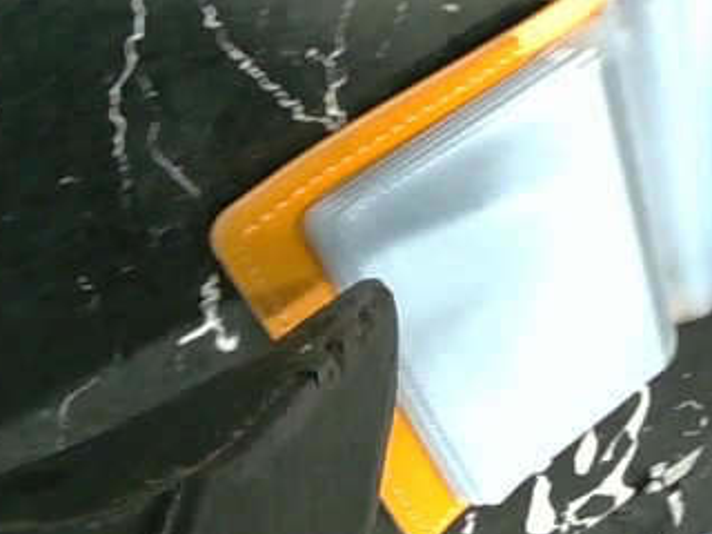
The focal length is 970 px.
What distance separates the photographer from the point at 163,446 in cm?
8.9

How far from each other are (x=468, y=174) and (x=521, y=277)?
2.8 centimetres

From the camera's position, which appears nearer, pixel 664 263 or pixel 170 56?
pixel 170 56

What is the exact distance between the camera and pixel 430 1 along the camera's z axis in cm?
14.8

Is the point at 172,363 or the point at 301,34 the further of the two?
the point at 172,363

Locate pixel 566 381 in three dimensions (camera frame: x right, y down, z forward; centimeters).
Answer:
(4.5, 2.5, 20.3)

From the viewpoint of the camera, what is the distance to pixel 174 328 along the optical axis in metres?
0.159

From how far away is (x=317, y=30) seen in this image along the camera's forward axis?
141 millimetres

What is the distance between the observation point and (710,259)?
209mm

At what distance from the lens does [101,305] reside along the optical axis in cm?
15.0

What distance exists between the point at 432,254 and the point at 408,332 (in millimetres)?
16

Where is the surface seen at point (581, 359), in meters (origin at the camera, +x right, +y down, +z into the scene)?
(0.048, 0.020, 0.202)

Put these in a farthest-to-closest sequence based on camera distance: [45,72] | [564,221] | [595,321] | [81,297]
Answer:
[595,321]
[564,221]
[81,297]
[45,72]

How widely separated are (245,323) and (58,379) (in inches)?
1.12

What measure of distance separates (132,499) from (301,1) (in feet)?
0.278

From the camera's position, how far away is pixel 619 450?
0.260 metres

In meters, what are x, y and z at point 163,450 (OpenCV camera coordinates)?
(-0.016, 0.015, 0.088)

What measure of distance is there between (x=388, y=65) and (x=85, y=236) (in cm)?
5.0

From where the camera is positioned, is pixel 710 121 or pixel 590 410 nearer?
pixel 710 121

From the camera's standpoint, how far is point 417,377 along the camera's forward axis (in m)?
0.181

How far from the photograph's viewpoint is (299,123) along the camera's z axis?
14.9cm

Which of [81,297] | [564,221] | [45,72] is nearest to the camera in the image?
[45,72]
